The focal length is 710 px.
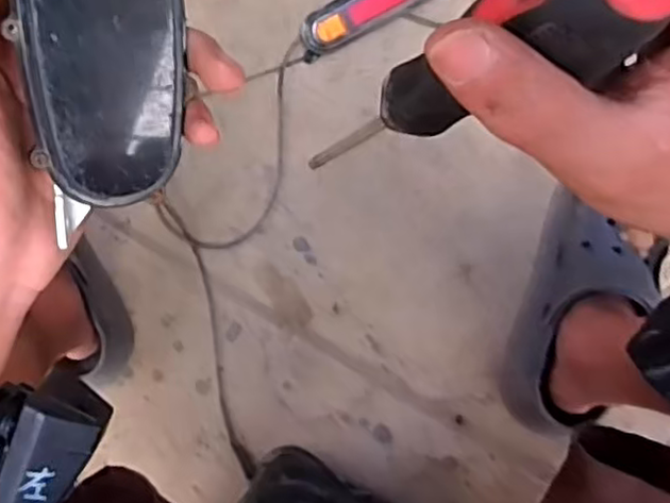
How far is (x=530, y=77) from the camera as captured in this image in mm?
174

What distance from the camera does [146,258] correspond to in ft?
2.41

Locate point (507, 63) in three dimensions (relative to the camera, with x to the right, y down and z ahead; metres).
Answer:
(0.039, -0.044, 0.173)

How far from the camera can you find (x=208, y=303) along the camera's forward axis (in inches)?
29.19

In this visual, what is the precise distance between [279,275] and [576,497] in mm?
352

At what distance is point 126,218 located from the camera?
2.426 feet

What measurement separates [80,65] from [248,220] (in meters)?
0.53

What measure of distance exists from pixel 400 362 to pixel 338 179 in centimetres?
19.0

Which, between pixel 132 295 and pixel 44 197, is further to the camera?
pixel 132 295

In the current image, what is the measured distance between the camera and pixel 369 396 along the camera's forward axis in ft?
2.49

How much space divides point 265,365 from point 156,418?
0.405 ft

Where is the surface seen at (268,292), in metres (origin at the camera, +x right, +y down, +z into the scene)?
(-0.073, 0.042, 0.747)

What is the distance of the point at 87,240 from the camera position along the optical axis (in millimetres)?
728

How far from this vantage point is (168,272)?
2.417ft

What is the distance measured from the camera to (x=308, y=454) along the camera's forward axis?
749 mm

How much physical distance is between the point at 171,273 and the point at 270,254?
105 millimetres

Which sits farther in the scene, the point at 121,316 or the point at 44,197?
the point at 121,316

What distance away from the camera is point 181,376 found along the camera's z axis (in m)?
0.74

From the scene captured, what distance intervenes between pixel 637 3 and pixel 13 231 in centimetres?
18.4

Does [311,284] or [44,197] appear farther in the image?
[311,284]

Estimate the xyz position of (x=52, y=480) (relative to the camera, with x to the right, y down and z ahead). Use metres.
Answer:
(-0.103, 0.083, 0.257)
